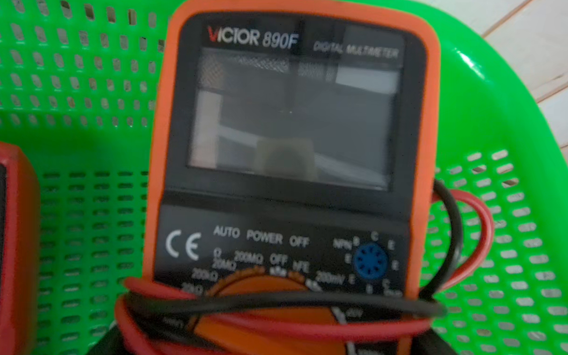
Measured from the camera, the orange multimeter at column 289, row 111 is 0.071 m away.
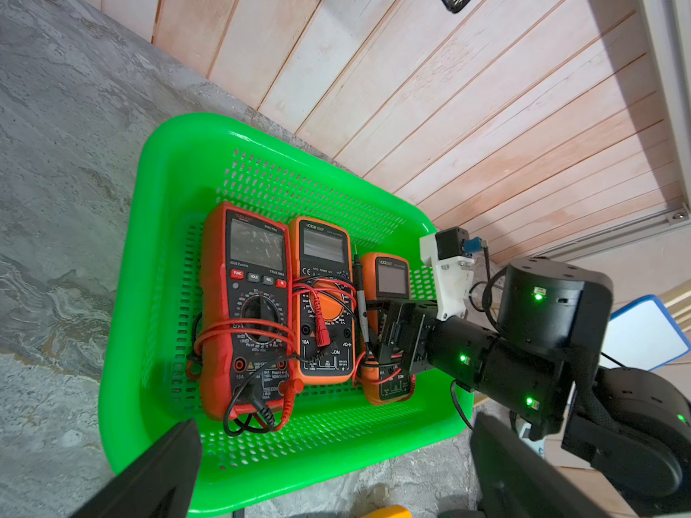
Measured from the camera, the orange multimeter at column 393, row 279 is 0.375 m away.
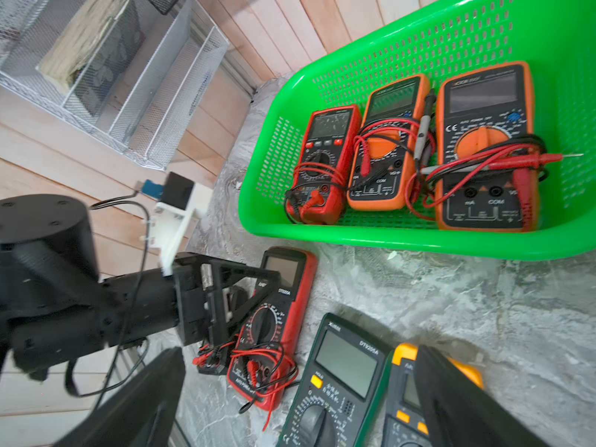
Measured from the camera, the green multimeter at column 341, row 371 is 0.266 m away.
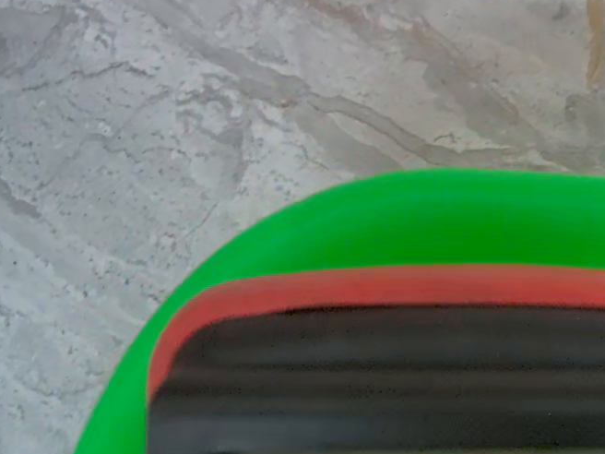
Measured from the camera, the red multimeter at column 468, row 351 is 0.063 m away.
